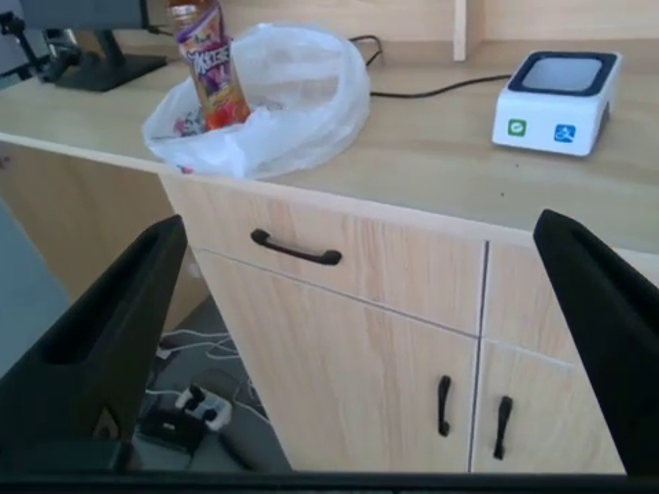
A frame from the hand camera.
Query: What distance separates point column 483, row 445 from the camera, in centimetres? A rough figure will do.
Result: Estimated at 58 centimetres.
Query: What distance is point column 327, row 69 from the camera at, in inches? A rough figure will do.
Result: Approximately 26 inches.
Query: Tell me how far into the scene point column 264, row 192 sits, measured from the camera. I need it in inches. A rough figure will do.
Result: 20 inches from the camera.
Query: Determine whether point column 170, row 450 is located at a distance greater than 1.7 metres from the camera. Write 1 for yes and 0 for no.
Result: 0
